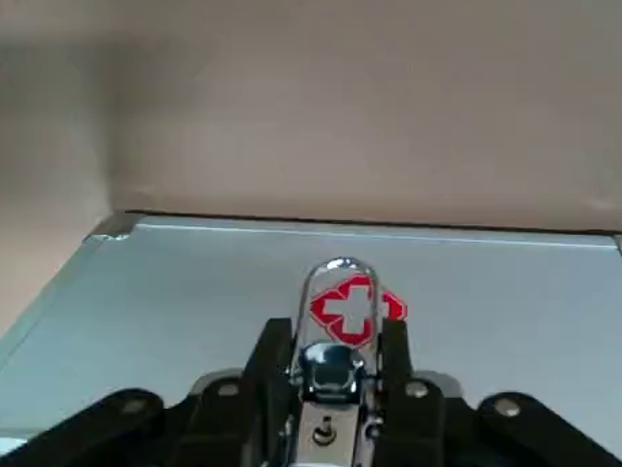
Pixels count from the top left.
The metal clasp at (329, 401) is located 0.017 meters from the end effector's fingertips.
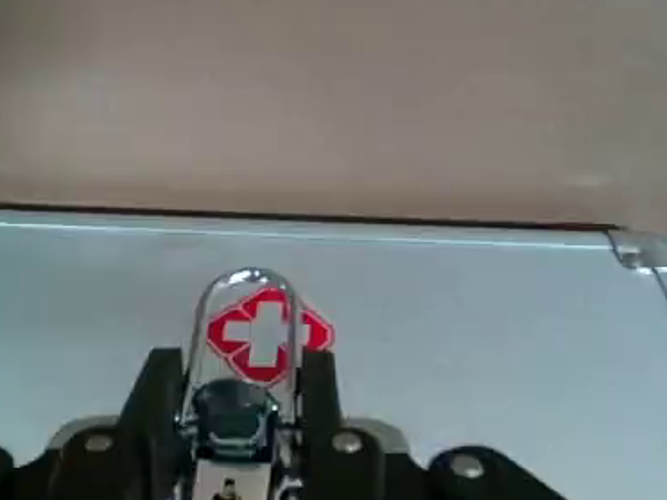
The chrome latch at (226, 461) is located 0.018 meters from the end effector's fingertips.
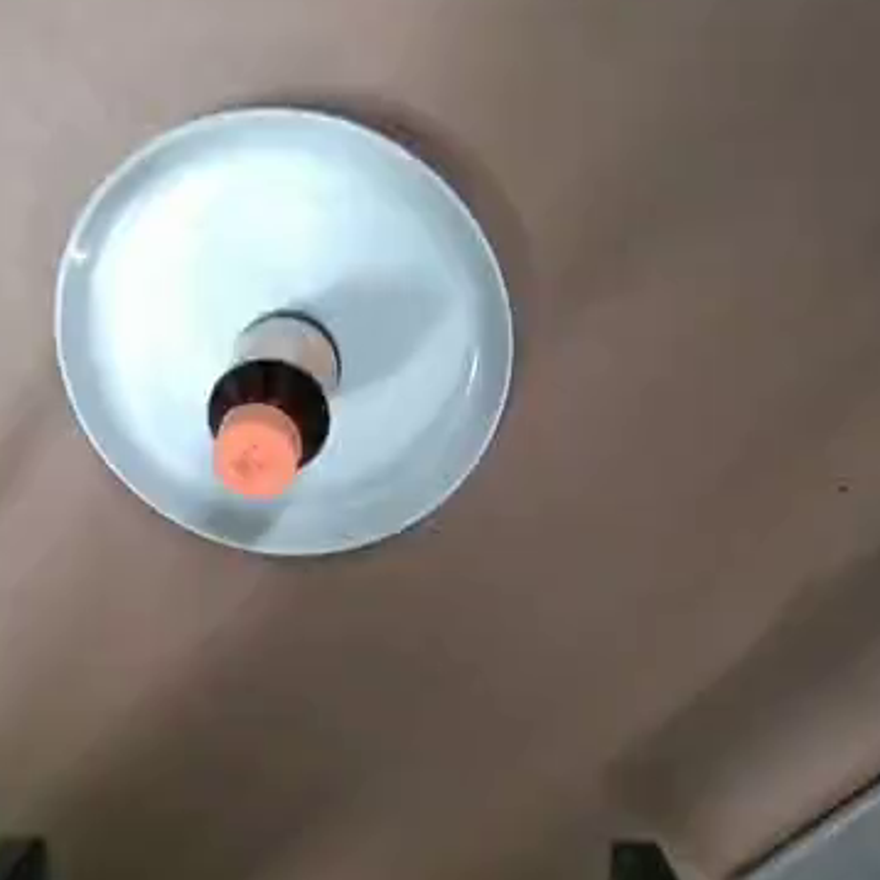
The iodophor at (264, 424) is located 0.184 meters from the end effector's fingertips.
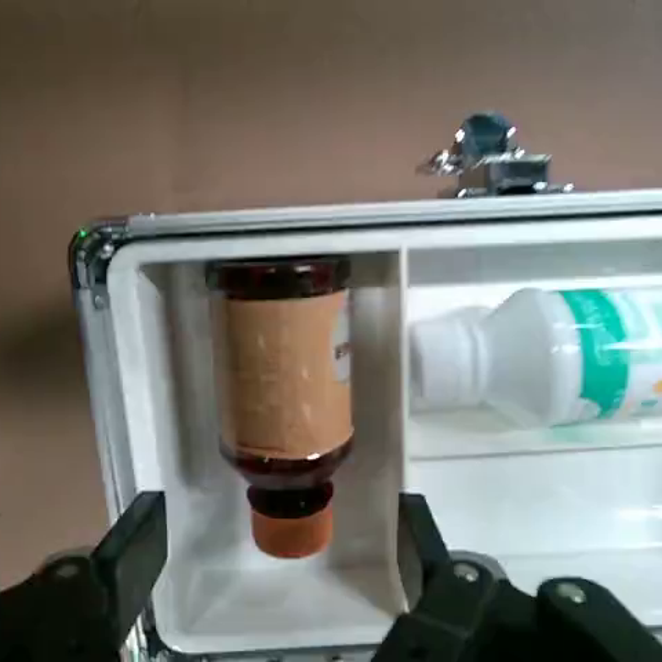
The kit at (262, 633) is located 0.059 meters from the end effector's fingertips.
